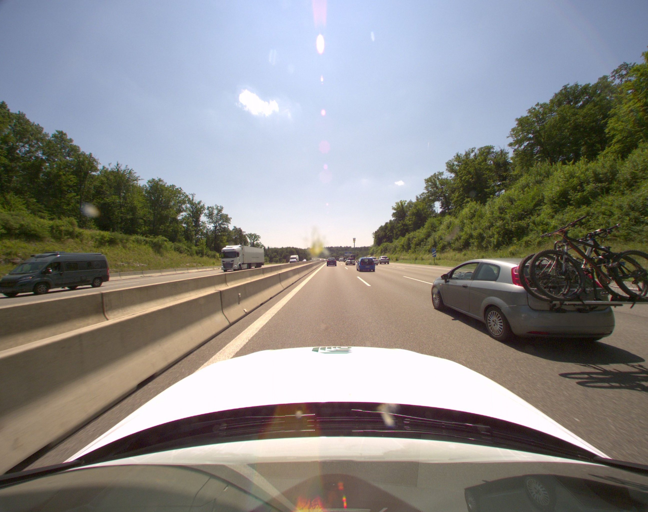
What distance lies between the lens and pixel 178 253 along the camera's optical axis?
53426 millimetres

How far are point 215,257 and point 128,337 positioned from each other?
231 feet

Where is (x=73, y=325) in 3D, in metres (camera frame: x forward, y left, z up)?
(4.55, 4.80, -1.31)

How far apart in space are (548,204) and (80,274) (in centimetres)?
4576

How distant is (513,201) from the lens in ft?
114

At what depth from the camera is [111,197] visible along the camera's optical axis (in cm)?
5124

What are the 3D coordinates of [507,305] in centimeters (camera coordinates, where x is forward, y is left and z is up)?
(400, -296, -83)

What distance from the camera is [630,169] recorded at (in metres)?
21.0

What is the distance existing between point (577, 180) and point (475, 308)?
30593 millimetres

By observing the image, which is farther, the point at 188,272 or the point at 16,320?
the point at 188,272

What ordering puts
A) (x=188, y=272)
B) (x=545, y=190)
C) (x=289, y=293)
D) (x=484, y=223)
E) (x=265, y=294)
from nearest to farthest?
1. (x=265, y=294)
2. (x=289, y=293)
3. (x=545, y=190)
4. (x=484, y=223)
5. (x=188, y=272)

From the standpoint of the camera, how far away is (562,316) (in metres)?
3.11

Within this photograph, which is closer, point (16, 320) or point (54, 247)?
point (16, 320)

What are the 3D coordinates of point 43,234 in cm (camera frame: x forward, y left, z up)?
(3032, 3563, 242)

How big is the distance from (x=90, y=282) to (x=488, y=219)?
45.0 meters

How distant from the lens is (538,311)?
11.2 ft

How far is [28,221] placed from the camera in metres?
28.8

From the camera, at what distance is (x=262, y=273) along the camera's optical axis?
17.0 metres

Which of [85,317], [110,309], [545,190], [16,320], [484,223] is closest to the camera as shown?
[16,320]

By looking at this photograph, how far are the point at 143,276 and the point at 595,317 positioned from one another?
136 feet

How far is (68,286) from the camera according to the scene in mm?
16343

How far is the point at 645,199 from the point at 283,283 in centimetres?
2586

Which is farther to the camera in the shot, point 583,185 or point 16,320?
point 583,185
